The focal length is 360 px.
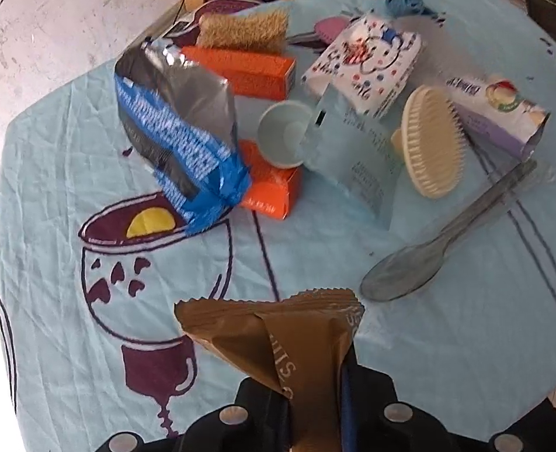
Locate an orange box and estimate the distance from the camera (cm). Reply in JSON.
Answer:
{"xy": [270, 195], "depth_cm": 20.2}

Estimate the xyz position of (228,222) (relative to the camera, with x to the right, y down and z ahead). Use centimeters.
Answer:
(-2.9, -0.2, 21.1)

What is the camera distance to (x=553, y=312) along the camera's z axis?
16.8cm

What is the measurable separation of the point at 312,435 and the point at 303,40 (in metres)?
0.295

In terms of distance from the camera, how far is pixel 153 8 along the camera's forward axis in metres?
1.383

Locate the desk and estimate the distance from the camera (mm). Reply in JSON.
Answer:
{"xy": [39, 186], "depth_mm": 241}

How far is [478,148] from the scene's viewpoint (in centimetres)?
22.3

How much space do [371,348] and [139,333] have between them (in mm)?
128

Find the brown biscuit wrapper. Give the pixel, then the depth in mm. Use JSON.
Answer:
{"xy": [281, 350], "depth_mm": 86}

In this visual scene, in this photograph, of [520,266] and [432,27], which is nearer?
[520,266]

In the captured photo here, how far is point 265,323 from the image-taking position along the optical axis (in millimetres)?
89

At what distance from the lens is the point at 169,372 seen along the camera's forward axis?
6.91 inches

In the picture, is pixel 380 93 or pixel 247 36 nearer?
pixel 380 93

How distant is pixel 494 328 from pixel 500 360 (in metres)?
0.019

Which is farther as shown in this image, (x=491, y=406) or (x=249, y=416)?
(x=491, y=406)

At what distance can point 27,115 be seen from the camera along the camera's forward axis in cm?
28.3

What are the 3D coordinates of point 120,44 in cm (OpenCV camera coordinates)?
(-70.0, -79.9, 132.2)

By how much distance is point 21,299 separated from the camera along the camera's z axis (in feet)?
0.661

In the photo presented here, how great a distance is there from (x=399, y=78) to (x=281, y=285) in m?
0.148

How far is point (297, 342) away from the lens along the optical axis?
0.286 feet
